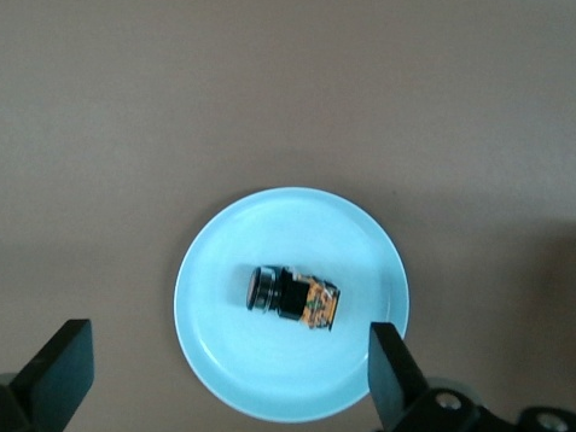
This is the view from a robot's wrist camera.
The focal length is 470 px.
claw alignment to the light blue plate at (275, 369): 0.023 m right / 0.121 m down
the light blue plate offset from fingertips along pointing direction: 0.210 m
